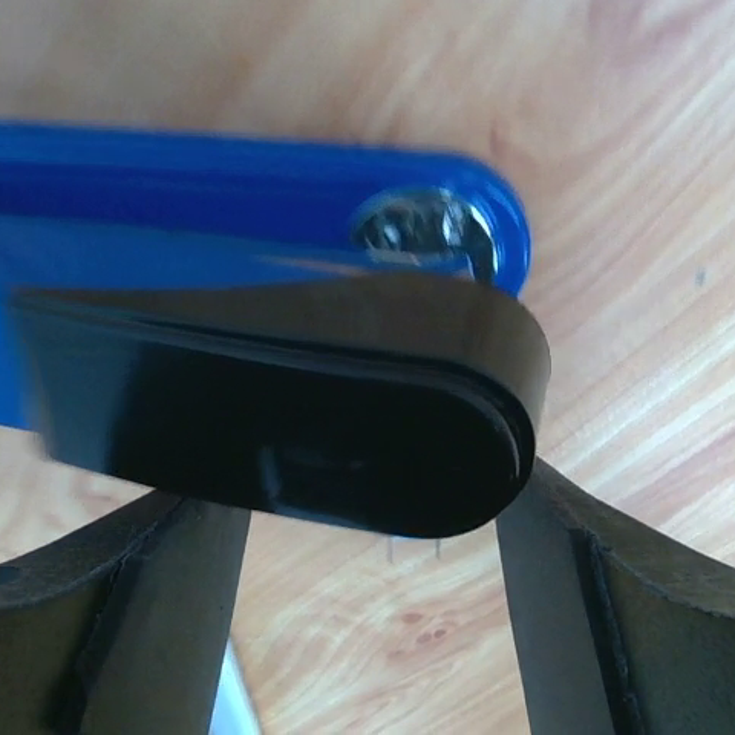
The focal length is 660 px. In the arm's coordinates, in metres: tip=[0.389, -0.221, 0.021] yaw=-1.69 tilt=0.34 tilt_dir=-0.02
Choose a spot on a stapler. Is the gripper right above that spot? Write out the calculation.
Stapler: pixel (178, 190)
Where the gripper would land: (373, 434)
Offset right in the picture ≈ -0.033 m
Offset up in the picture ≈ 0.060 m
Picture right, in the arm's axes = (cos(yaw), sin(yaw)) = (cos(-1.69), sin(-1.69)) = (-0.119, -0.993)
Picture up, in the arm's axes = (-sin(yaw), cos(yaw)) = (0.993, -0.119)
Move = offset right * picture right + offset up * picture up = -0.033 * (-0.119, -0.993) + 0.060 * (0.993, -0.119) = (0.064, 0.026) m
New position = tip + move = (0.389, -0.221) + (0.064, 0.026) = (0.453, -0.195) m
Length of the move = sqrt(0.064^2 + 0.026^2) = 0.069 m
Lined up (within 0.02 m)? 0.069 >= 0.02, so no
